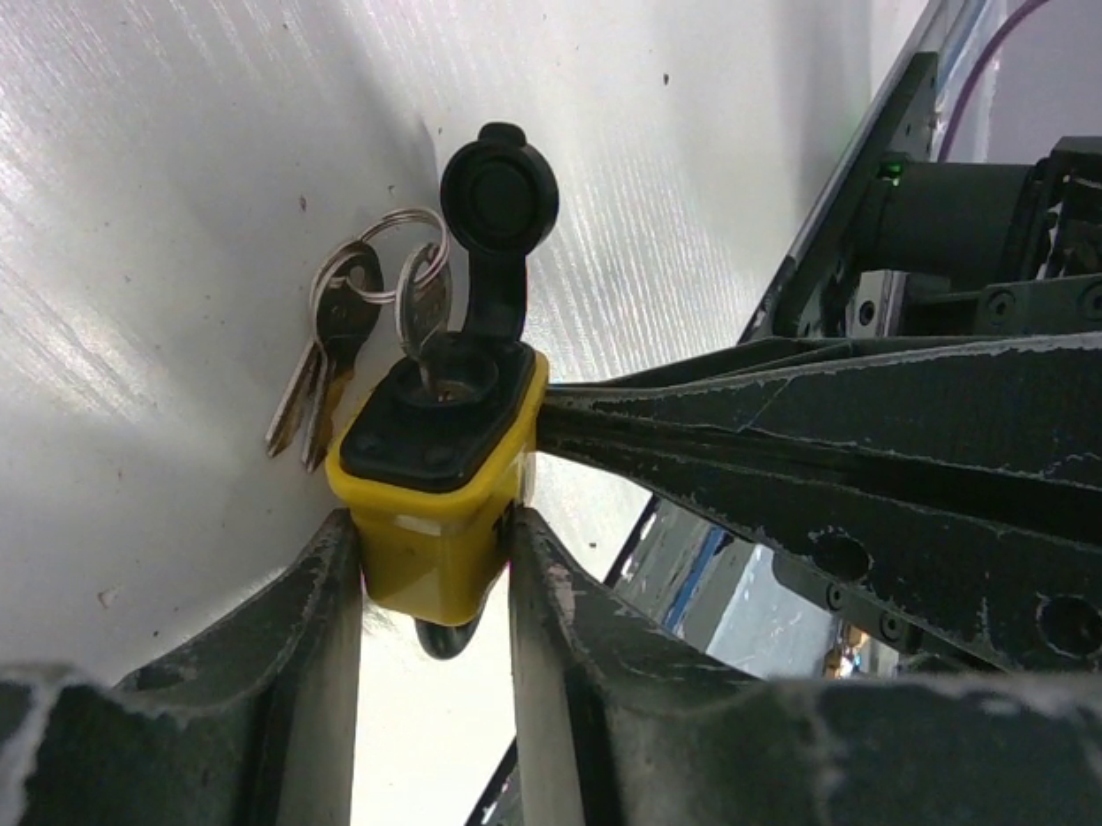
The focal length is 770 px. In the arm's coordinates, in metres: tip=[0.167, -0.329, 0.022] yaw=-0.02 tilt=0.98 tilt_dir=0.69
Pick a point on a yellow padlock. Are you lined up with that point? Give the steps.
Yellow padlock: pixel (434, 450)
Spot straight below the gripper: (381, 500)
Gap right in the picture: about -0.013 m (measured parallel to the ground, though from here the point appears right of the landing spot)
Gap up in the picture: about 0.021 m
Picture right, in the arm's axes = (cos(yaw), sin(yaw)) = (cos(-0.02), sin(-0.02)) = (1.000, -0.020)
Picture up, in the arm's axes = (-sin(yaw), cos(yaw)) = (0.020, 1.000)
Move = gap right * picture right + gap up * picture up = -0.013 * (1.000, -0.020) + 0.021 * (0.020, 1.000) = (-0.013, 0.021) m
Target = tip + move = (0.167, -0.329) + (-0.013, 0.021) = (0.154, -0.308) m
Distance to move = sqrt((-0.013)^2 + 0.021^2) = 0.025 m
Lined up (within 0.02 m)? 0.025 >= 0.02, so no
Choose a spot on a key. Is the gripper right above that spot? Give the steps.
Key: pixel (345, 317)
Spot straight below the gripper: (381, 500)
Gap right in the picture: about -0.010 m
Gap up in the picture: about 0.040 m
Picture right, in the arm's axes = (cos(yaw), sin(yaw)) = (cos(-0.02), sin(-0.02)) = (1.000, -0.020)
Picture up, in the arm's axes = (-sin(yaw), cos(yaw)) = (0.020, 1.000)
Move = gap right * picture right + gap up * picture up = -0.010 * (1.000, -0.020) + 0.040 * (0.020, 1.000) = (-0.009, 0.040) m
Target = tip + move = (0.167, -0.329) + (-0.009, 0.040) = (0.158, -0.289) m
Distance to move = sqrt((-0.009)^2 + 0.040^2) = 0.041 m
Lined up (within 0.02 m)? 0.041 >= 0.02, so no
